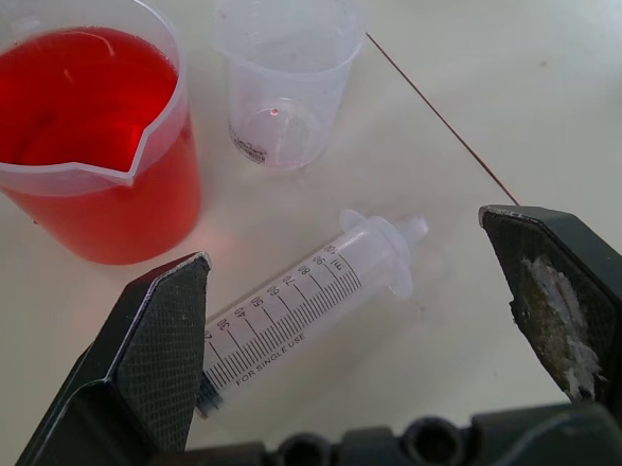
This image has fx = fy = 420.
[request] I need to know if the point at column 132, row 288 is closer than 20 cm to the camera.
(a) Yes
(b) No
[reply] a
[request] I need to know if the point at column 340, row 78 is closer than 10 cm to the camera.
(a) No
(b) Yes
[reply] a
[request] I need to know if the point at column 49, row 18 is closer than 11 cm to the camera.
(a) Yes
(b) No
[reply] b
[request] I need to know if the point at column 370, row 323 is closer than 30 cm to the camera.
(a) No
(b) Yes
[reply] b
